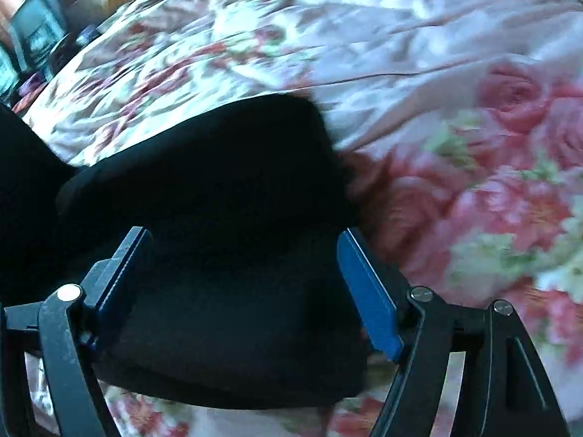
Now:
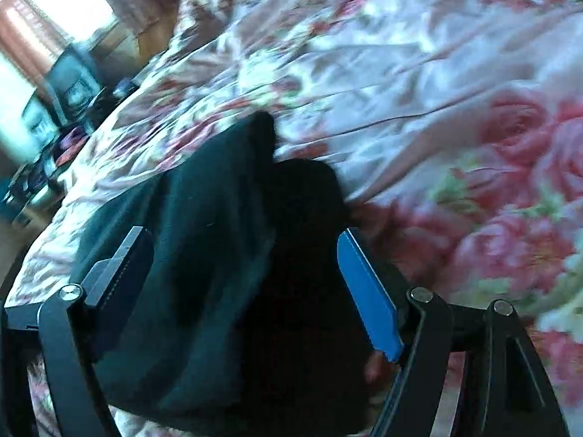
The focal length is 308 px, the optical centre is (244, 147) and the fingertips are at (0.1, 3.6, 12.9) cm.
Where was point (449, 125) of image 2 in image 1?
[445, 85]
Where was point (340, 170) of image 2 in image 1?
[328, 117]
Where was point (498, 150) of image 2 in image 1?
[495, 114]
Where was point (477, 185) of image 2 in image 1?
[476, 143]
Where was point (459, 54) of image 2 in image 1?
[456, 24]
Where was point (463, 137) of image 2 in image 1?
[460, 98]
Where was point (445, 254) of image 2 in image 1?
[444, 206]
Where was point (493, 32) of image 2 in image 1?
[492, 10]
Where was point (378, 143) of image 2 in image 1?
[370, 95]
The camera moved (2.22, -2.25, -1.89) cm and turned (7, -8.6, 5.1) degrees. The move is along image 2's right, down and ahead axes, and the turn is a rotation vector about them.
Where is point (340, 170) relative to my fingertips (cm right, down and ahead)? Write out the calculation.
Match in image 1: (328, 117)
Lens distortion: small
Corrected for the turn = (328, 117) rotated by (-7, 8.6, -5.1) degrees = (378, 144)
Disparity in x = 378 − 340 = 38 px
Pixels from centre = 378 − 244 = 134 px
Depth = (focal length × move right − pixels from centre × move ahead) ÷ disparity = (308 × 2.22 − 134 × (-1.89)) ÷ 38 = (683.76 − (-253.26)) ÷ 38 = 937.02 ÷ 38 = 24.7 cm
Right of the camera ≈ 8.0 cm
Down from the camera ≈ 1.9 cm
Offset = (right, down, depth) − fingertips = (8.0, 1.9, 24.7) − (0.1, 3.6, 12.9) = (7.9, -1.7, 11.8) cm
Between the fingers? no
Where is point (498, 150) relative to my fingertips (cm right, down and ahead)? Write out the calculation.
Match in image 1: (495, 114)
Lens distortion: too large to triangulate
Depth by eye ≈ 14.9 cm
Right of the camera ≈ 16.5 cm
Down from the camera ≈ 0.2 cm
Offset = (right, down, depth) − fingertips = (16.5, 0.2, 14.9) − (0.1, 3.6, 12.9) = (16.4, -3.4, 2.0) cm
Between the fingers? no
